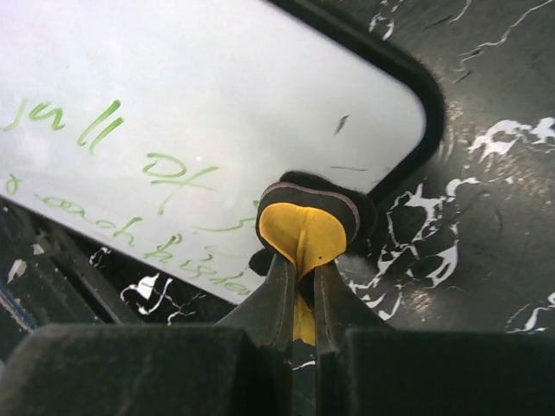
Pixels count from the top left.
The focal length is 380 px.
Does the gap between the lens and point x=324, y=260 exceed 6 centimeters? yes
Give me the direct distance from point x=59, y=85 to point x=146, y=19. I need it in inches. about 2.2 inches
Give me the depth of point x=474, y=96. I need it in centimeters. about 19.2 centimeters
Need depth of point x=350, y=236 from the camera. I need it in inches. about 4.8 inches
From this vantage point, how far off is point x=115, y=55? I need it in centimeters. about 11.9 centimeters
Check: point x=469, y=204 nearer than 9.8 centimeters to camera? no
